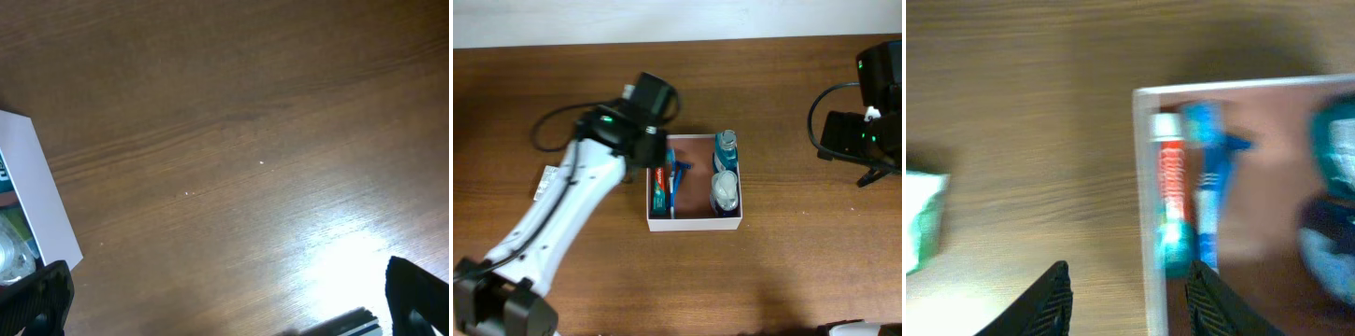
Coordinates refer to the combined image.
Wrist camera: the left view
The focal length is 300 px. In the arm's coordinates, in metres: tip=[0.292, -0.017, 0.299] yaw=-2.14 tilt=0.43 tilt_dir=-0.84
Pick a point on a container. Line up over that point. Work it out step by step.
Container: pixel (29, 177)
Going straight down, the gripper lands at: (190, 189)
Error right in the image ≈ -0.174 m
Error up in the image ≈ 0.018 m
Image right, in the arm's axes = (cos(yaw), sin(yaw)) = (cos(-2.14), sin(-2.14)) = (-0.539, -0.842)
Image up, in the arm's axes = (-sin(yaw), cos(yaw)) = (0.842, -0.539)
Move = error right · image right + error up · image up = -0.174 · (-0.539, -0.842) + 0.018 · (0.842, -0.539) = (0.109, 0.137) m
New position = tip + move = (0.292, -0.017) + (0.109, 0.137) = (0.401, 0.120) m
Length of the move = √(0.109² + 0.137²) = 0.175 m
Lined up to begin with (within 0.02 m)? 0.175 ≥ 0.02, so no
